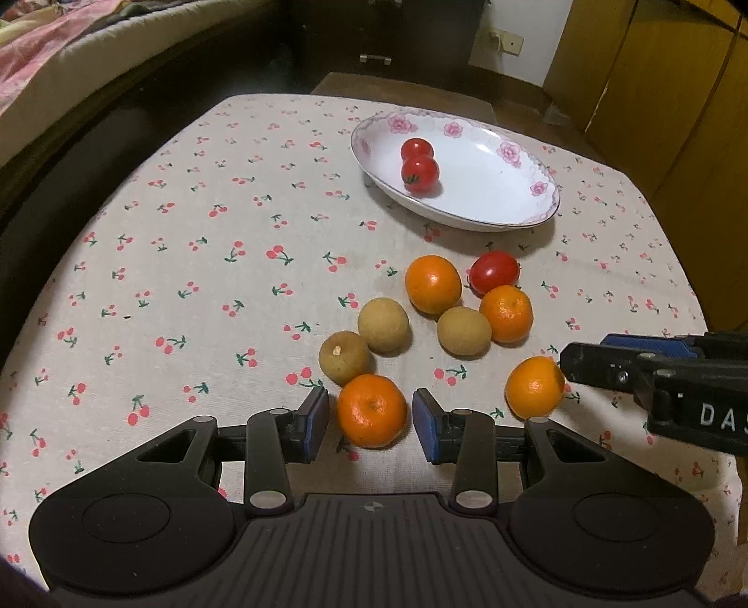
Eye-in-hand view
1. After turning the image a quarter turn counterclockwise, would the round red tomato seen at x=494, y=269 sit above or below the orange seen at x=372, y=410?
above
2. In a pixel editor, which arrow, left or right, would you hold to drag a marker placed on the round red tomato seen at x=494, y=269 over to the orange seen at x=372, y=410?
left
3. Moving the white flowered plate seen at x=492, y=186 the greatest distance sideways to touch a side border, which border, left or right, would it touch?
left
